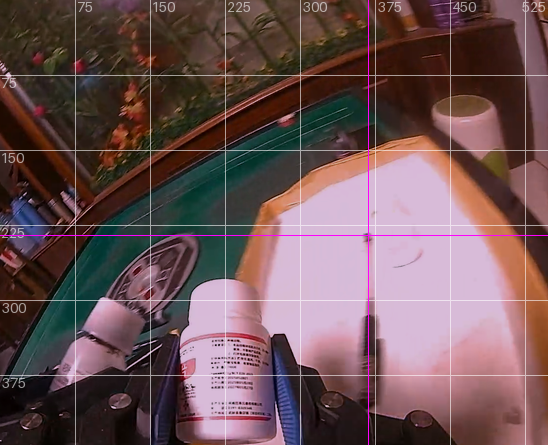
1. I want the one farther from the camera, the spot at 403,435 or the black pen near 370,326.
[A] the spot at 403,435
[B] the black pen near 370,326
[B]
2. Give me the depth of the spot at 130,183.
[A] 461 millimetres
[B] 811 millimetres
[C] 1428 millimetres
[C]
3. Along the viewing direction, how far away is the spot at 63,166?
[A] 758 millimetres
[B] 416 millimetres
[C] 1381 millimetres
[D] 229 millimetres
[C]
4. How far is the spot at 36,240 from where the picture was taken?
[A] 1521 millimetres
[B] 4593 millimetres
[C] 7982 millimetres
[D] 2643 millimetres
[A]
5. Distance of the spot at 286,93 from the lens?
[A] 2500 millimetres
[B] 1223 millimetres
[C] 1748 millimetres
[B]
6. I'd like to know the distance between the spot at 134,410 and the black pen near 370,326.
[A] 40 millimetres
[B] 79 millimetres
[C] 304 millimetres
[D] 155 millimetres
[D]
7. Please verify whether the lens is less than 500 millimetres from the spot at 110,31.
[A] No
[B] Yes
[A]
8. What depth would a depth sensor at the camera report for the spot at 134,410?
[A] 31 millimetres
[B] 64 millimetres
[B]
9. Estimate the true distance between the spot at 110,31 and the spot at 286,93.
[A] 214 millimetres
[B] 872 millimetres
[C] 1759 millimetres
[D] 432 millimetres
[B]
